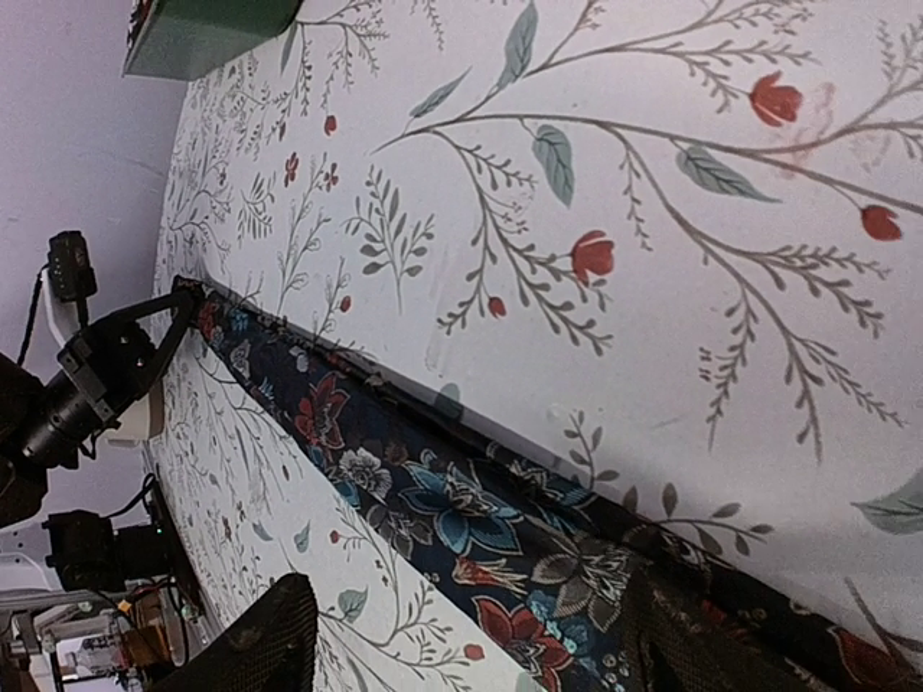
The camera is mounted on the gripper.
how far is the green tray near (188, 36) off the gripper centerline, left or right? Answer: 6.9 inches to the left
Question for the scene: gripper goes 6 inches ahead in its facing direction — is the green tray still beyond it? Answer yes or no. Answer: yes
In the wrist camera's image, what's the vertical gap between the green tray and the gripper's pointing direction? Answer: 6.4 inches up
